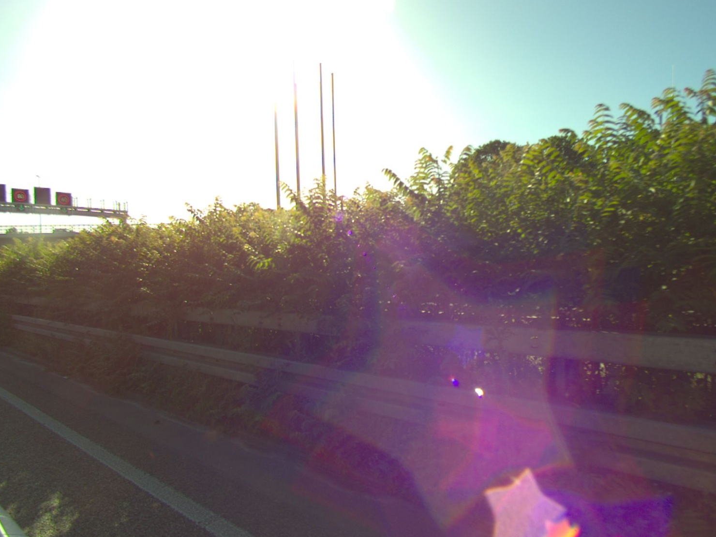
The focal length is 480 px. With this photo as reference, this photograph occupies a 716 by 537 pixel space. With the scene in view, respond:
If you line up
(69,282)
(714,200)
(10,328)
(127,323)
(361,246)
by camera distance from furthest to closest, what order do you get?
(10,328), (69,282), (127,323), (361,246), (714,200)

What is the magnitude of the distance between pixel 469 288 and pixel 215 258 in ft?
13.3

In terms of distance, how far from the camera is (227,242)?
243 inches

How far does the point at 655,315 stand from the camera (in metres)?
2.69

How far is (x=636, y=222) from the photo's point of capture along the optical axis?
2.85 metres

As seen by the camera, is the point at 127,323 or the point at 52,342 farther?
the point at 52,342

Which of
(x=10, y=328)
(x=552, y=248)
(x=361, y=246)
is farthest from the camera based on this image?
(x=10, y=328)

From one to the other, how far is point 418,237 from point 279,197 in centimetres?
6467

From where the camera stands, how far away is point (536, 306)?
3261 mm

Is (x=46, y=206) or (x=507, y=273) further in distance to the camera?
(x=46, y=206)

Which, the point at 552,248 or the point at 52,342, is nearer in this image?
the point at 552,248

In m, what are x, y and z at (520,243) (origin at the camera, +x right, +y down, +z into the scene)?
(1.17, -0.17, 3.43)

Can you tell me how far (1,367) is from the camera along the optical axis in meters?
8.97

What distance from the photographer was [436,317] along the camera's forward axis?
384 centimetres

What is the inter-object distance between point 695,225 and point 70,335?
931cm

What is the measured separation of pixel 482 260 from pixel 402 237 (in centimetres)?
81

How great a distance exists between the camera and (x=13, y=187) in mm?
46870

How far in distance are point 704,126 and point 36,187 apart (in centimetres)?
5658

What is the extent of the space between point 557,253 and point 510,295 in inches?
16.1

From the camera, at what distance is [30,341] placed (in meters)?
9.94

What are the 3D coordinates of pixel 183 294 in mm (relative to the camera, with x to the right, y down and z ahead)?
(-2315, 339, 6512)

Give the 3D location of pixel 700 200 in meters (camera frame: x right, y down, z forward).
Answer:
(2.01, -0.39, 2.76)

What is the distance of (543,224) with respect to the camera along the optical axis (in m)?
3.23
